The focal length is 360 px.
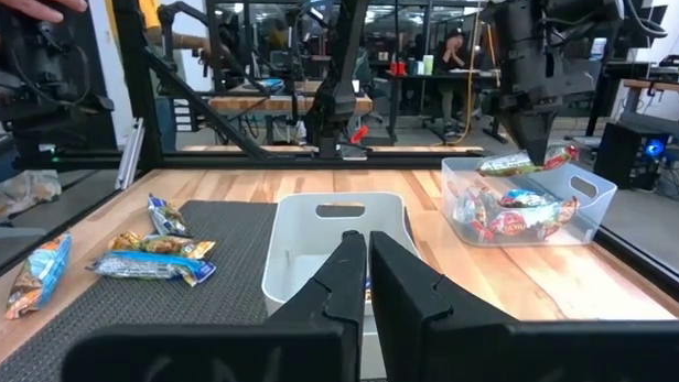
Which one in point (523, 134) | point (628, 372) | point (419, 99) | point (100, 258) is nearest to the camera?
point (628, 372)

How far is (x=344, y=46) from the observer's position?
651 mm

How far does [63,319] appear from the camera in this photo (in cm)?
33.3

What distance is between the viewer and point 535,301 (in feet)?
1.205

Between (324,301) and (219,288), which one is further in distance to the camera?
(219,288)

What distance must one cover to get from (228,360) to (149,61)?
0.795 meters

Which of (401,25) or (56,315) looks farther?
(401,25)

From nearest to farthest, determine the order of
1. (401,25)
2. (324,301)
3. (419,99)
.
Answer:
(324,301)
(401,25)
(419,99)

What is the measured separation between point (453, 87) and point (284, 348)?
4027 millimetres

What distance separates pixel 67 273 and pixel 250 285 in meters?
0.211

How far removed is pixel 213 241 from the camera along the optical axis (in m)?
0.472

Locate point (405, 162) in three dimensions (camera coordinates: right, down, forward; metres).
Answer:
(0.141, -0.062, 0.775)

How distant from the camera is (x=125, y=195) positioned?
2.038 ft

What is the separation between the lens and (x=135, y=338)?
0.035 meters

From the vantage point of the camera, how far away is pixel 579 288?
1.262 feet

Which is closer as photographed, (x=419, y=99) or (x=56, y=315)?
(x=56, y=315)

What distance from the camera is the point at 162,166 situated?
75.8cm

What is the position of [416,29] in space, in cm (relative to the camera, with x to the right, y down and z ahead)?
(75.0, -158.7, 350.9)

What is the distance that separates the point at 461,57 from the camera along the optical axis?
3523mm

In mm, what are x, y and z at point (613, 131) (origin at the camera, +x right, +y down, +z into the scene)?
(2247, -489, 2919)

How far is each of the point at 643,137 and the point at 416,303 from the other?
138.33 inches

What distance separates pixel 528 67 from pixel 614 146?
3216mm

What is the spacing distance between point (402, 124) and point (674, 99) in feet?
8.115
